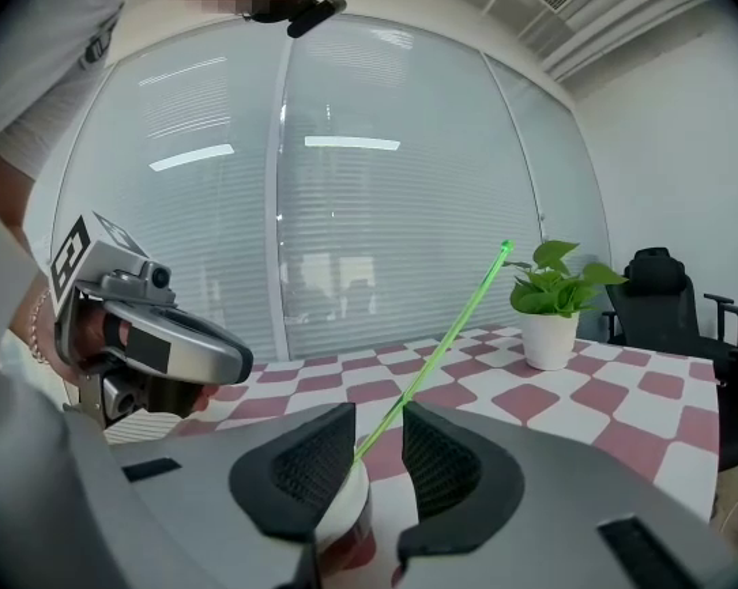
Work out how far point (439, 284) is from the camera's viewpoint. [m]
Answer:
Looks like 0.640 meters.
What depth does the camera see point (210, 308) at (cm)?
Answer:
I'd say 50.5 centimeters.
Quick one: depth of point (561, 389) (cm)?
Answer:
Roughly 19.7 centimeters.
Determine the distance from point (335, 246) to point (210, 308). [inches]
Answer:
roughly 15.8 inches
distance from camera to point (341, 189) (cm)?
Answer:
Point (341, 189) sits about 57.5 centimeters away.
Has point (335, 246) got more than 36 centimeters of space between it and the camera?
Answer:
yes
